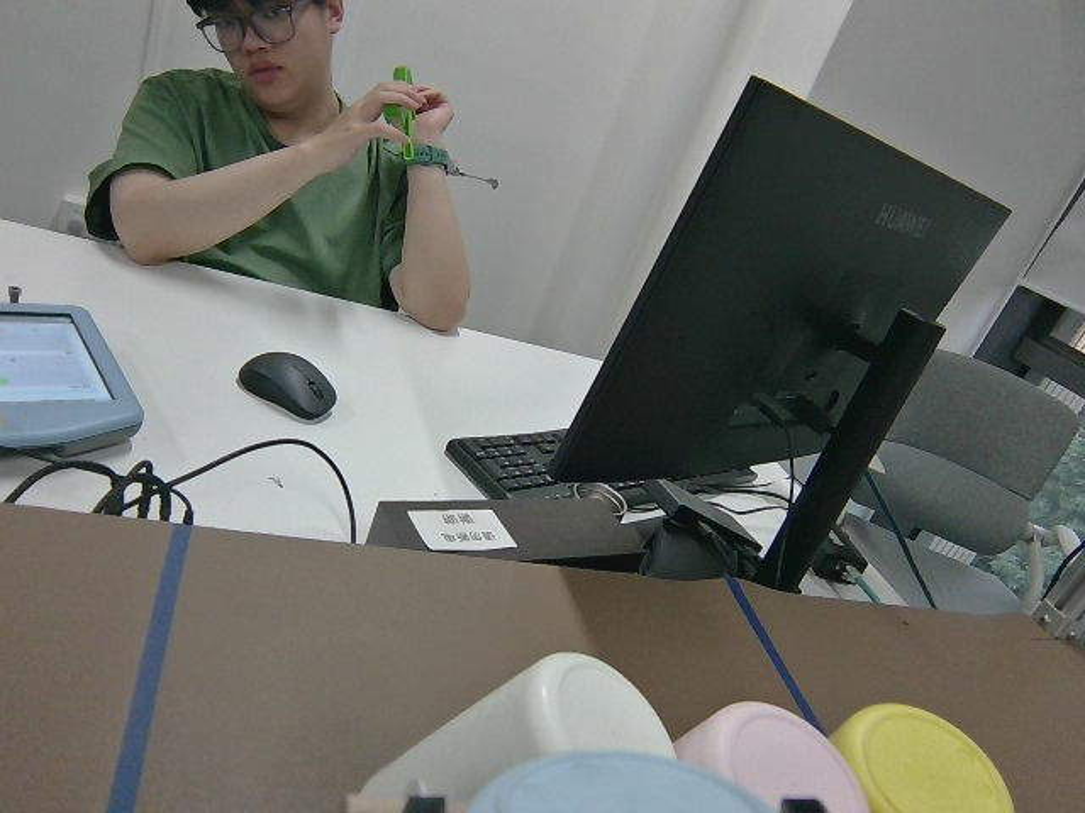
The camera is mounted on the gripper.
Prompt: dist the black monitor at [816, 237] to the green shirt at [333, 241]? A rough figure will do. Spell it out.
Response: thirty inches

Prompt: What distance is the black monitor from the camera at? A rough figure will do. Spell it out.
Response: twenty-four inches

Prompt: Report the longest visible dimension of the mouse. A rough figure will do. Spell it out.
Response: four inches

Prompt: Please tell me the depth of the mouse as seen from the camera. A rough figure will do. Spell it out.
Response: thirty-two inches

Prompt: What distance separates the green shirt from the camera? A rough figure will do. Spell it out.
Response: forty-six inches

